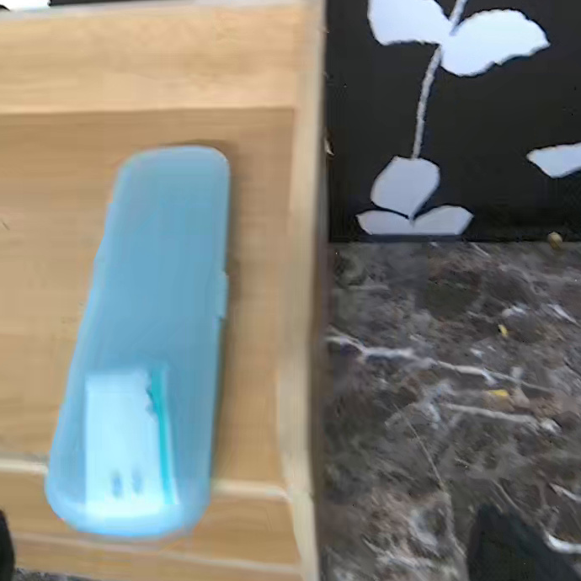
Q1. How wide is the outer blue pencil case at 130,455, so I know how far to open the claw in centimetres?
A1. 7.4

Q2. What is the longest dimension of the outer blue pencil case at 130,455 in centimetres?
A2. 20.7

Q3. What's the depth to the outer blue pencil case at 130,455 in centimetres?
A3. 24.9

